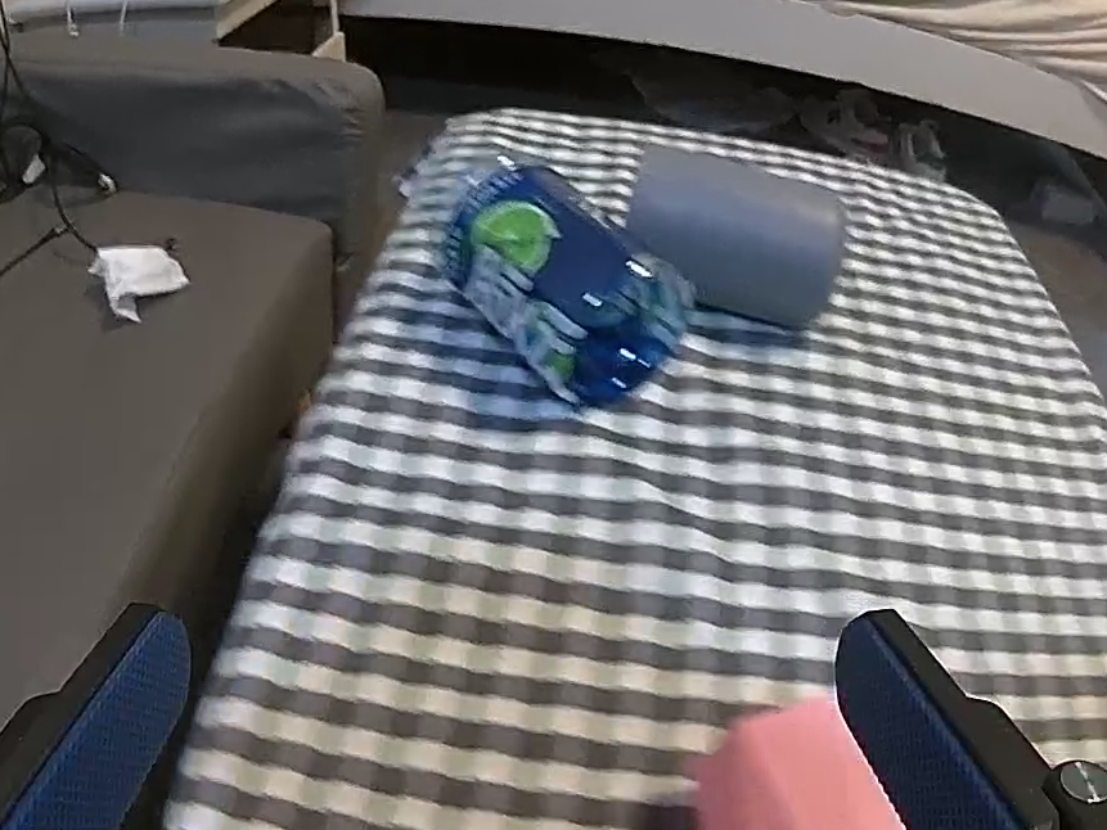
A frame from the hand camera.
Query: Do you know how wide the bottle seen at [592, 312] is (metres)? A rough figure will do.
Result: 0.06 metres
